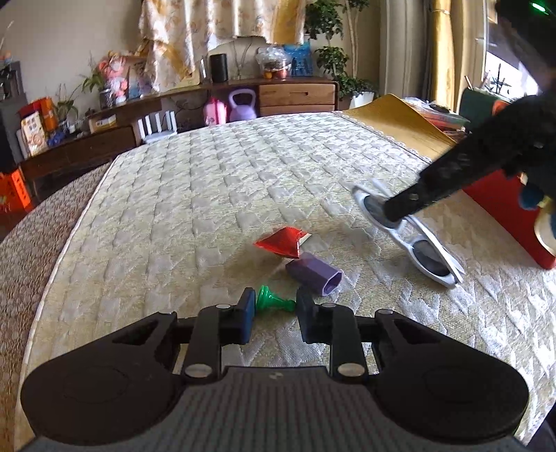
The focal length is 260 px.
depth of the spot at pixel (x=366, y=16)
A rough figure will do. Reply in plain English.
In camera coordinates, the spot at pixel (x=366, y=16) has a depth of 4 feet.
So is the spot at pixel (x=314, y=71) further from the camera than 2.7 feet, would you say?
yep
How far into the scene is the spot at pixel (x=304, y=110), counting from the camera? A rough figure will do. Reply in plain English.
From the viewpoint of this photo, the spot at pixel (x=304, y=110) is 5 feet away.
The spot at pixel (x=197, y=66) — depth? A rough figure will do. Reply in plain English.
The photo places the spot at pixel (x=197, y=66) at a depth of 5 feet.
